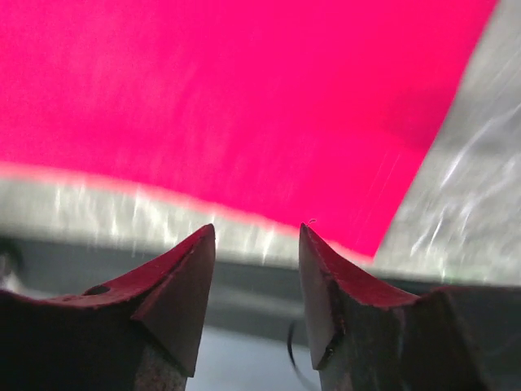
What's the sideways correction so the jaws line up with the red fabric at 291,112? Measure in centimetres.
2.0 centimetres to the right to line up with the red fabric at 291,112.
